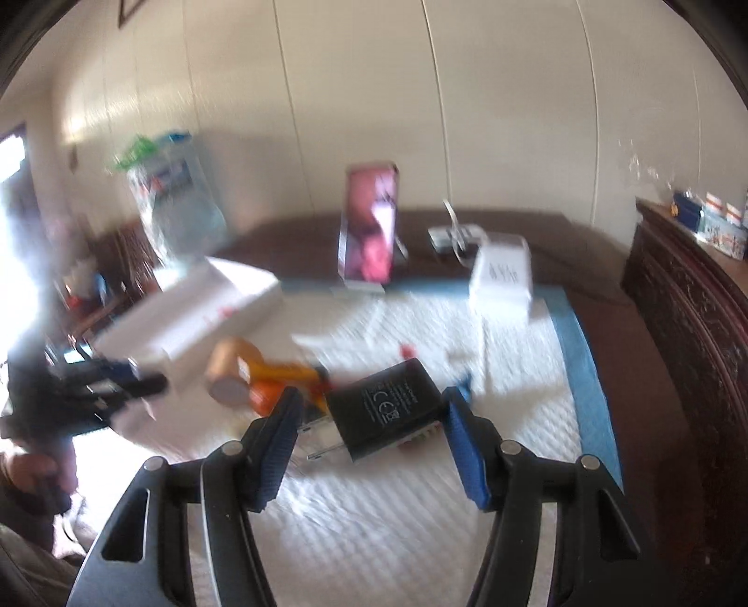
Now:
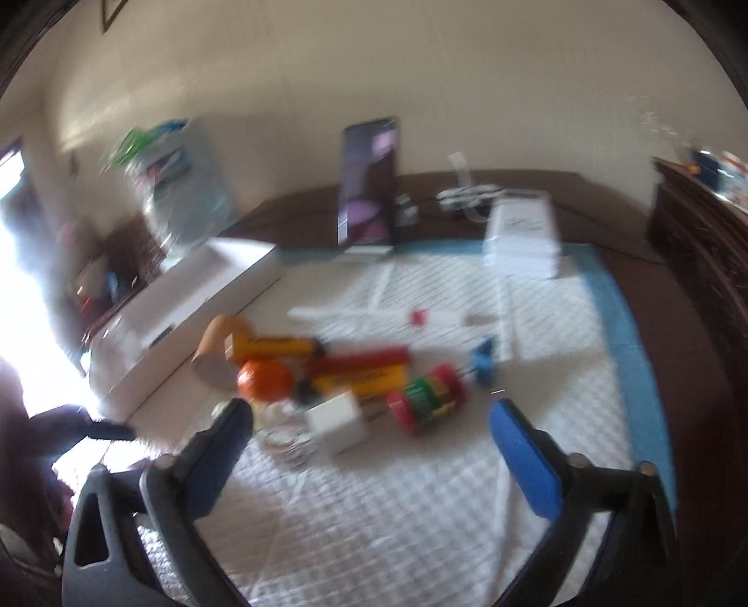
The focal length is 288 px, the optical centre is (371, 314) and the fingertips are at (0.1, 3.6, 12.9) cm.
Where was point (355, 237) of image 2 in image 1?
[353, 273]
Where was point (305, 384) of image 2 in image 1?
[311, 407]
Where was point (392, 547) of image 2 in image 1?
[386, 538]
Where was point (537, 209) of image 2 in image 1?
[517, 257]
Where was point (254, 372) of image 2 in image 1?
[264, 394]
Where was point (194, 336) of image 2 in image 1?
[200, 354]
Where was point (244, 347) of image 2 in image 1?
[258, 372]
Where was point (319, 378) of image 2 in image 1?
[324, 403]
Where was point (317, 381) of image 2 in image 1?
[322, 405]
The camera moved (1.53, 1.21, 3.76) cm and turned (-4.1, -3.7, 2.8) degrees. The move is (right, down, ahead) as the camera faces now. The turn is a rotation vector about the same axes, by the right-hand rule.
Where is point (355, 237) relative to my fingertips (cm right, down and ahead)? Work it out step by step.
Match in image 1: (353, 273)
Lens distortion: too large to triangulate
Depth ≈ 33.6 cm
Right of the camera ≈ -1.9 cm
Down from the camera ≈ -9.3 cm
Offset = (right, down, depth) - fingertips = (-1.9, -9.3, 33.6) - (0.1, 3.6, 12.9) = (-2.0, -12.9, 20.7) cm
Would the fingertips close on that exact spot? no
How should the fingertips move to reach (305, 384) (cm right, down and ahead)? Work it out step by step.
Match in image 1: (311, 407)
Lens distortion: small
Without the rotation = (311, 407) rotated by (4.1, 3.7, -2.8) degrees = (335, 386)
Parallax in x = 335 - 305 = 30 px
Pixels from centre = 335 - 371 = -36 px
Depth = (focal length · move right - pixels from centre · move ahead) / parallax = (288 · 1.53 - (-36) · 3.76) / 30 = (440.64 - (-135.36)) / 30 = 576 / 30 = 19.2 cm
Right of the camera ≈ -4.6 cm
Down from the camera ≈ 4.8 cm
Offset = (right, down, depth) - fingertips = (-4.6, 4.8, 19.2) - (0.1, 3.6, 12.9) = (-4.7, 1.2, 6.3) cm
Would the fingertips close on that exact spot? no
